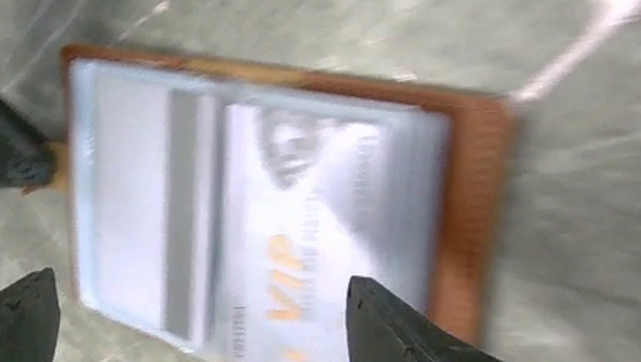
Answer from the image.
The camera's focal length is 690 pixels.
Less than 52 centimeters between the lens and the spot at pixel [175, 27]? yes
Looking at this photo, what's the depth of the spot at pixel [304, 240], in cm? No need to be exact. It's roughly 19 centimeters from the lens.
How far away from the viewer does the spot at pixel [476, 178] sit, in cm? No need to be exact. About 17 centimeters.
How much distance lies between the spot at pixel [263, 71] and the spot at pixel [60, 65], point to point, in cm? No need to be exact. They're about 10 centimeters apart.
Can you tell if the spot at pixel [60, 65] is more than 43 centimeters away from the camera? no
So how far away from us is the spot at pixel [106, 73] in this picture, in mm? It's about 224 millimeters away.
